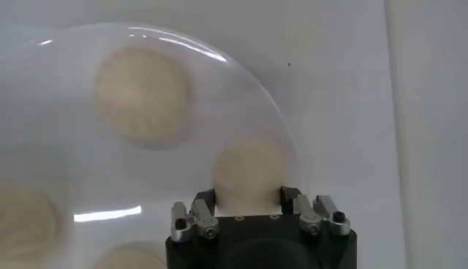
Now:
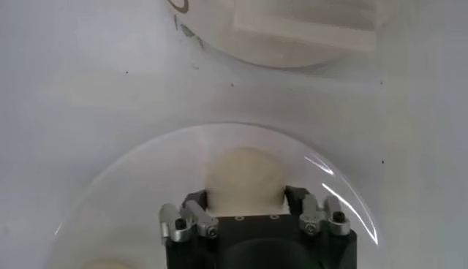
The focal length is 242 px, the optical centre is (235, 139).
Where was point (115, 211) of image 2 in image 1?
[3, 131]
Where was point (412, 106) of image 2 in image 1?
[315, 15]
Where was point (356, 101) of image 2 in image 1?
[262, 11]
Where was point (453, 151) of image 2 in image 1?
[353, 56]
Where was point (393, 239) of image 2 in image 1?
[306, 136]
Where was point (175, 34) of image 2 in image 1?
out of view
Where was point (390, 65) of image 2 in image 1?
out of view
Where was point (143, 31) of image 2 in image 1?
out of view
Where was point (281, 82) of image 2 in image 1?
out of view
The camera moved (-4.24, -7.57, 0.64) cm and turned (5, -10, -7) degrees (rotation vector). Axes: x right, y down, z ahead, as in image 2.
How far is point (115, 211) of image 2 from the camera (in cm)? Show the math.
In image 1: (3, 131)
Lens distortion: small
Corrected for the turn = (3, 131) rotated by (-5, 10, 7) degrees = (75, 130)
Parallax in y = 130 − 211 = -81 px
Pixels from centre = 130 − 139 = -9 px
Depth = (focal length × move down − pixels from centre × move ahead) / parallax = (242 × (-7.57) − (-9) × 0.64) / (-81) = (-1831.94 − (-5.76)) / (-81) = -1826.18 / (-81) = 22.5 cm
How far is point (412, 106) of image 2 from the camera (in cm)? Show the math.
In image 1: (315, 15)
Lens distortion: small
Corrected for the turn = (315, 15) rotated by (-5, 10, 7) degrees = (375, 45)
Parallax in y = 45 − 106 = -61 px
Pixels from centre = 45 − 139 = -94 px
Depth = (focal length × move down − pixels from centre × move ahead) / parallax = (242 × (-7.57) − (-94) × 0.64) / (-61) = (-1831.94 − (-60.16)) / (-61) = -1771.78 / (-61) = 29.0 cm
